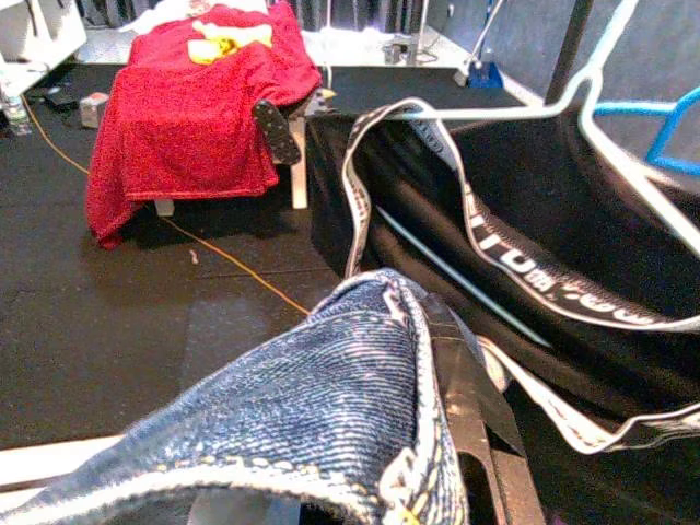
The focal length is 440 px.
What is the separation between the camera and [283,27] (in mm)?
1404

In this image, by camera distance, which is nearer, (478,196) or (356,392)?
(356,392)

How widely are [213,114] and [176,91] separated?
11.2cm

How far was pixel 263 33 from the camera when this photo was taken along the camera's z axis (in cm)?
125.0

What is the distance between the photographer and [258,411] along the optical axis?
0.062 meters

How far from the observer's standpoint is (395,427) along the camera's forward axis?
6.0 cm

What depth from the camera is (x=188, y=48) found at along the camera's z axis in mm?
1210

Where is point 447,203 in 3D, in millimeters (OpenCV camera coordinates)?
(62, -33, 278)

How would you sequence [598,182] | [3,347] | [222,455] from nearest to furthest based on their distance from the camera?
1. [222,455]
2. [598,182]
3. [3,347]

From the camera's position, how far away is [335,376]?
65mm

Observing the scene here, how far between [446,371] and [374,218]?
242mm

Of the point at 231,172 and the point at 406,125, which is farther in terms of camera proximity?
the point at 231,172

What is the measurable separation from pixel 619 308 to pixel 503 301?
6.3 cm

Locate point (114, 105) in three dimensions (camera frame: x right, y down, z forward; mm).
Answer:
(-587, -377, 1098)

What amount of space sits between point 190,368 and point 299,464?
1.018 m

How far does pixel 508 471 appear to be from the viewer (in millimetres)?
62

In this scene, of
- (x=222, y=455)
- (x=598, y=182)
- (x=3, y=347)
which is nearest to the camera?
(x=222, y=455)

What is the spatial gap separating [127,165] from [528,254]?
42.63 inches

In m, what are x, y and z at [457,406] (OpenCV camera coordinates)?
(0.017, 0.023, 0.068)

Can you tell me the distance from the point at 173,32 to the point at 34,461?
1.148m

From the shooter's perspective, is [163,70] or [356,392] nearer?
[356,392]

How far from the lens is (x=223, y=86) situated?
1135 mm

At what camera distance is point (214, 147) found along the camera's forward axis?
112.0 centimetres
